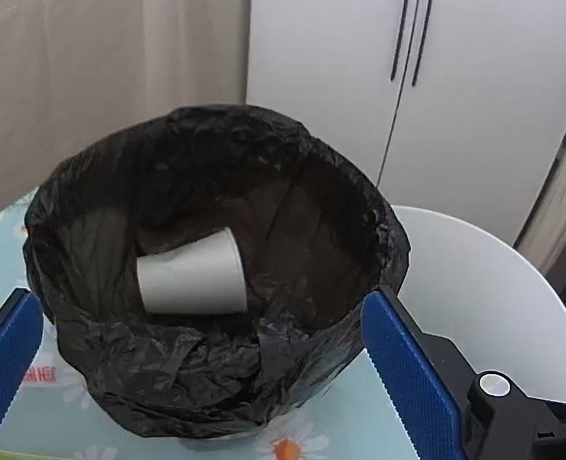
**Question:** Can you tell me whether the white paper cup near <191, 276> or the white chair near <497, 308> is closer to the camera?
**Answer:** The white paper cup.

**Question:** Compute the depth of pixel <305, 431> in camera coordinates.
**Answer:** Around 363 mm.

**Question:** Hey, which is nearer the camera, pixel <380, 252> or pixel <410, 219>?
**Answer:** Pixel <380, 252>.

